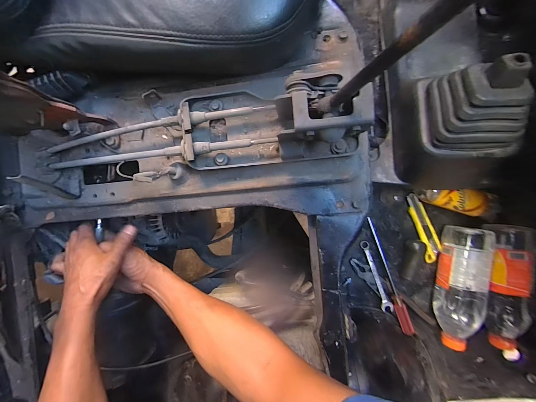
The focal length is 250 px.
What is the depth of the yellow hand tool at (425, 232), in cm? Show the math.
Edge pixels: (411, 193), (435, 261)
True size across the view ≈ 15.9 cm
Apparent size = √((435 - 411)² + (261 - 193)²) = 72 px
Distance = focal length · true size / apparent size = 250 · 15.9 / 72 = 55.2 cm
